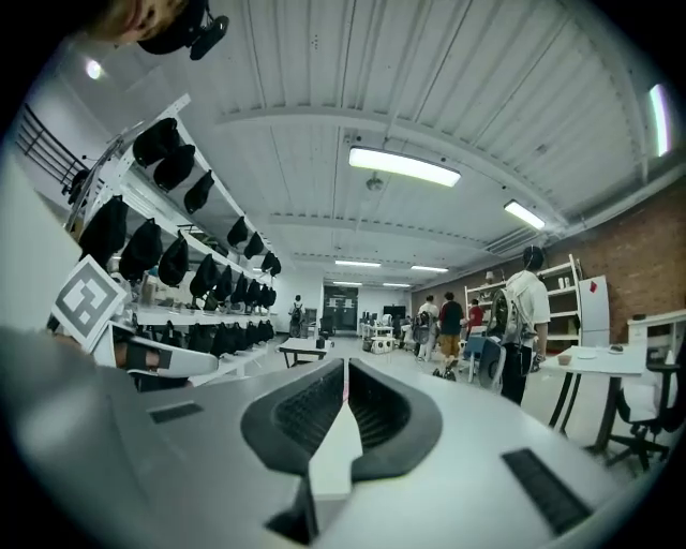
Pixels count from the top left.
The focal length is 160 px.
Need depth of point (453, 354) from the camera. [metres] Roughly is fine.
2.95
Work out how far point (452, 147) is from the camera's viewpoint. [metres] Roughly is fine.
1.17
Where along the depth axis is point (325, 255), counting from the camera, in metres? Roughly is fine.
4.79
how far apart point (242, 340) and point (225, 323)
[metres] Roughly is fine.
0.22
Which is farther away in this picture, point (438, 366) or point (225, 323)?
point (438, 366)
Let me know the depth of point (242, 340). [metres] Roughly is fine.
1.14
